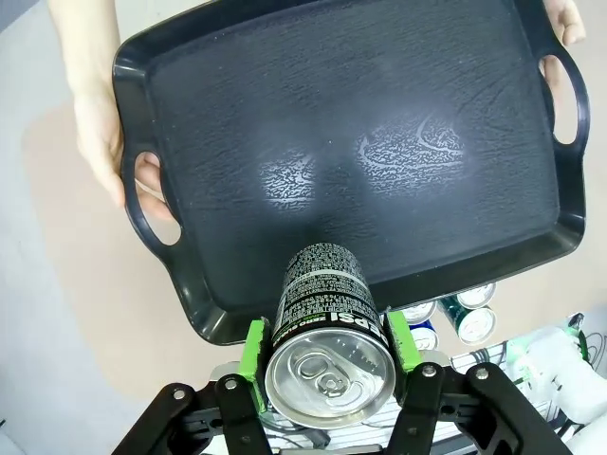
If I'm looking through this camera, how far away is the can @ (322, 283)? Measure in cm. Leave out the unit.
15.7

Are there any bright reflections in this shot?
Yes, light glares off the textured dark surface in two whitish patches.

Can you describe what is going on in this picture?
A gripper with green-padded fingers is holding a black drink can next to a dark tray with cut-out handles. Someone's hands hold the tray from both sides, and a few more cans stand off to the lower right. Some cables and white equipment are visible near the bottom right.

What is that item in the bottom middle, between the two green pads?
It is a black drink can with a silver top and a pull tab.

